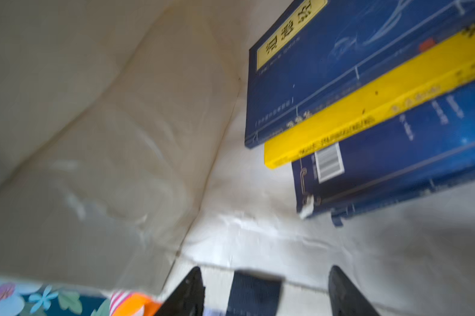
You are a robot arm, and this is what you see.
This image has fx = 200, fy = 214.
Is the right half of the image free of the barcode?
No
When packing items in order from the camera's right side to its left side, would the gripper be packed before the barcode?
No
